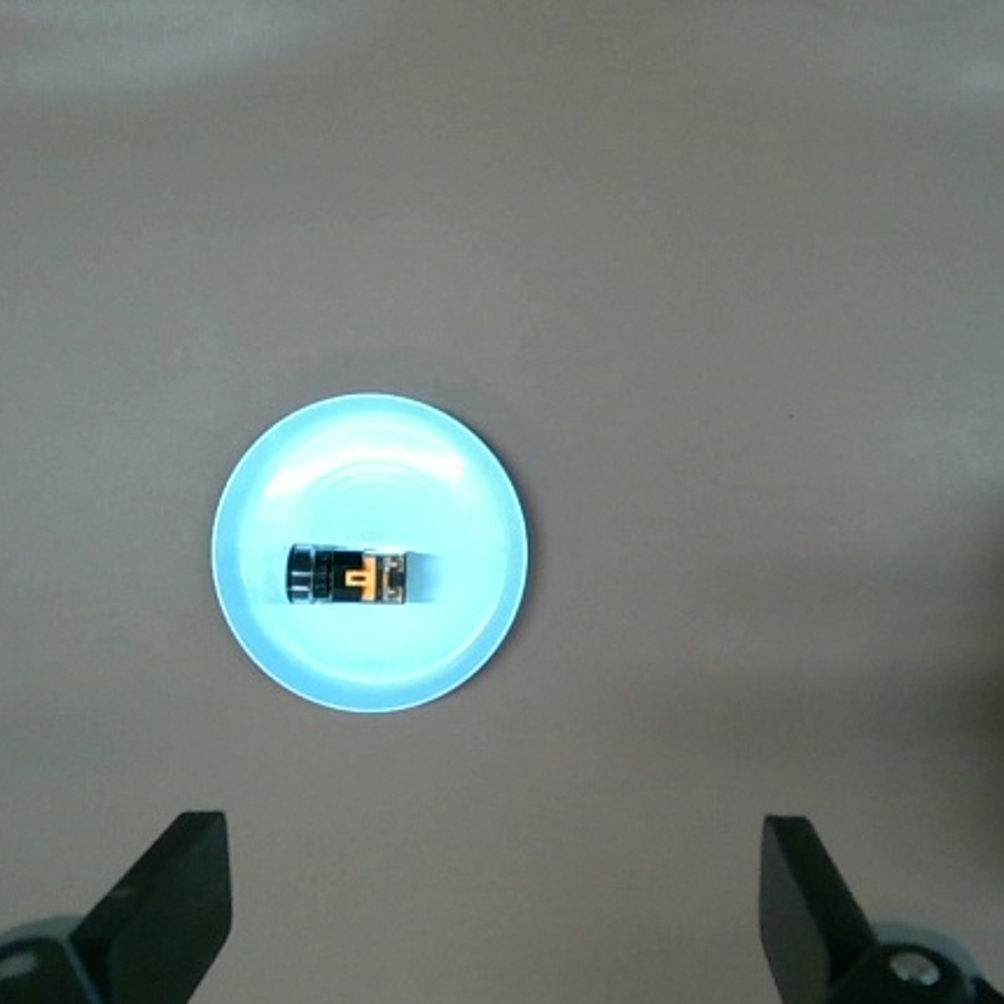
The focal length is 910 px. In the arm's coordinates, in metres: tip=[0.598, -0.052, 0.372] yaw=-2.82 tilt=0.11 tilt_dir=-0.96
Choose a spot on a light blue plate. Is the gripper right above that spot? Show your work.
Light blue plate: pixel (370, 468)
Spot straight below the gripper: (556, 638)
Gap right in the picture ≈ -0.109 m
Gap up in the picture ≈ 0.104 m
Picture right, in the arm's axes = (cos(yaw), sin(yaw)) = (cos(-2.82), sin(-2.82)) = (-0.949, -0.316)
Picture up, in the arm's axes = (-sin(yaw), cos(yaw)) = (0.316, -0.949)
Move = gap right × picture right + gap up × picture up = -0.109 × (-0.949, -0.316) + 0.104 × (0.316, -0.949) = (0.136, -0.064) m
New position = tip + move = (0.598, -0.052) + (0.136, -0.064) = (0.734, -0.116) m
Length of the move = √(0.136² + (-0.064)²) = 0.150 m
Lined up (within 0.02 m)? 0.150 ≥ 0.02, so no
